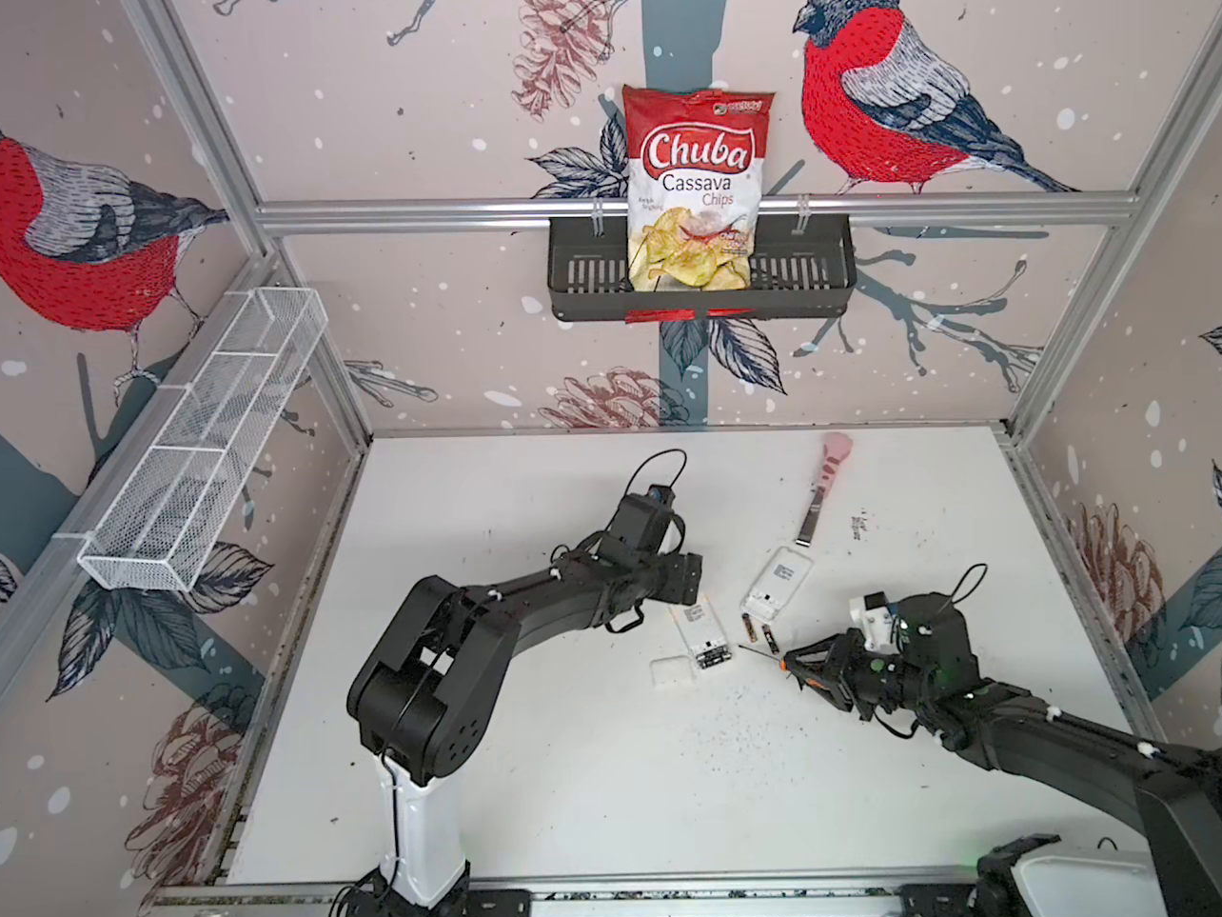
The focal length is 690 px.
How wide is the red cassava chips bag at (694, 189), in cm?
17.1
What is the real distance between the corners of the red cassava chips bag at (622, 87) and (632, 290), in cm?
23.5
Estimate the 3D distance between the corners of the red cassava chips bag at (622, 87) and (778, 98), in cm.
19.2
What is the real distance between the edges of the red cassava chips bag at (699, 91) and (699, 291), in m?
0.23
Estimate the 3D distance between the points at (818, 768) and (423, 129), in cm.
96.1
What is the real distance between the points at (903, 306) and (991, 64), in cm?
34.2
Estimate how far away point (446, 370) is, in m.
1.18
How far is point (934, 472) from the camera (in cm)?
119.7
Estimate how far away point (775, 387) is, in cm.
122.6
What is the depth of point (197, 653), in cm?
85.2
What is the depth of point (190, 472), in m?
0.76
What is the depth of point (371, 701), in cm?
51.9
